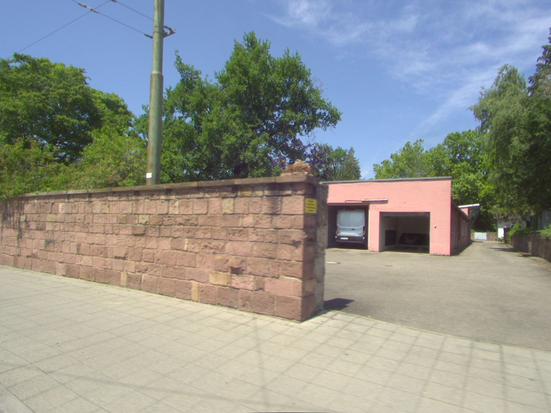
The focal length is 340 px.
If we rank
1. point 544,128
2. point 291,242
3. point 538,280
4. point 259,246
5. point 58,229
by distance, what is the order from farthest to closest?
point 544,128
point 538,280
point 58,229
point 259,246
point 291,242

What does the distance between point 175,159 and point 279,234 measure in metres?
22.8

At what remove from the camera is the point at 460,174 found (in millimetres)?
73730

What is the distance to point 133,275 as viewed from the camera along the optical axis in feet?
21.8

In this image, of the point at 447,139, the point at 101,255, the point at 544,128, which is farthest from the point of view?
the point at 447,139

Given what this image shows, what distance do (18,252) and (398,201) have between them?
1697 cm

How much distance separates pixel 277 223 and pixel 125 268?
3.69 m

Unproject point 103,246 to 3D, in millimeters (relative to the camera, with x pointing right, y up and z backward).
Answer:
(-3644, -823, -7303)

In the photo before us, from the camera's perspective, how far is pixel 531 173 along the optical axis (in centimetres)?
1794

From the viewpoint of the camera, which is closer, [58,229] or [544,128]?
[58,229]

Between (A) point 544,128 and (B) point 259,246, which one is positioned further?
(A) point 544,128

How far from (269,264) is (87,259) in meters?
4.85

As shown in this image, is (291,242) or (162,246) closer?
(291,242)

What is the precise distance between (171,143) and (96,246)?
22103mm

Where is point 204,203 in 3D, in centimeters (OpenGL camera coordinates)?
(-119, 5, -569)

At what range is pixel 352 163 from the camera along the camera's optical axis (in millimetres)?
50668

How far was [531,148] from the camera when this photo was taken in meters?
17.8

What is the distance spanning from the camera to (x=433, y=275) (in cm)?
1018

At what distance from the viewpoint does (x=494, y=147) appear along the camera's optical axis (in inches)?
1047

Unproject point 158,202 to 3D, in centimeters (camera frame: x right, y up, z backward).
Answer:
(-218, 7, -639)

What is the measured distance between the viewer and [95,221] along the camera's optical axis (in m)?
7.47

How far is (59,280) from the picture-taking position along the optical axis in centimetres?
749

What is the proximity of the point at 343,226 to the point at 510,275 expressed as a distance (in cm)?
1127
